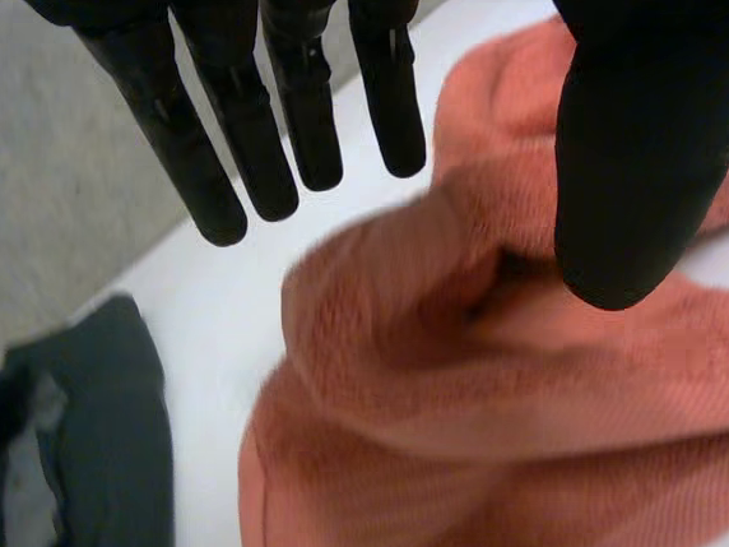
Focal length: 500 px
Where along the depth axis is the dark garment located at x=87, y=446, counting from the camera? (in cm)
32.0 cm.
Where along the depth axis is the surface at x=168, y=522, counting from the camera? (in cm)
24.8 cm.
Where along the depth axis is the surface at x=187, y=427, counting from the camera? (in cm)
30.4 cm.
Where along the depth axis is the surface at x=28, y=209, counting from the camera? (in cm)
53.5 cm.
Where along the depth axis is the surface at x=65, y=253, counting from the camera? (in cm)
56.2 cm.
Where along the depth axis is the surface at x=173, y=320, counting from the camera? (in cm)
43.7 cm.
